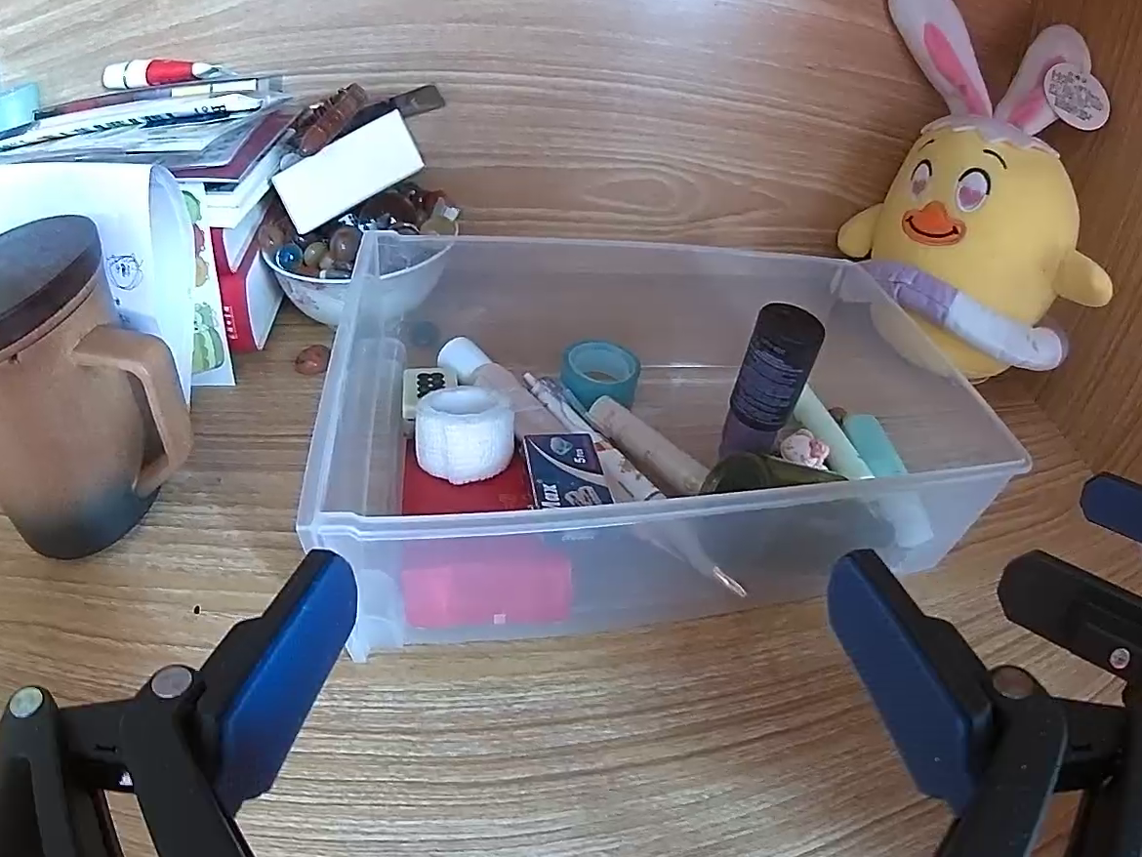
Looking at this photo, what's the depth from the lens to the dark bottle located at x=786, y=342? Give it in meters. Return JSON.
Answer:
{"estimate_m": 0.201}
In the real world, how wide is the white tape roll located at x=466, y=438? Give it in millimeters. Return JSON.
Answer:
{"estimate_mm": 37}
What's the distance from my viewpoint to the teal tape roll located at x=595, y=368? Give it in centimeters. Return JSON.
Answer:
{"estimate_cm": 30.0}
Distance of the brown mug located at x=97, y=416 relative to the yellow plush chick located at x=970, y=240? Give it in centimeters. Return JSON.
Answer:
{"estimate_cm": 43.4}
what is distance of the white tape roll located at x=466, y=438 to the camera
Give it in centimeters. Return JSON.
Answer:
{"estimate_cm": 21.1}
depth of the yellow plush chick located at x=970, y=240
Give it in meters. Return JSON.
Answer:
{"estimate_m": 0.297}
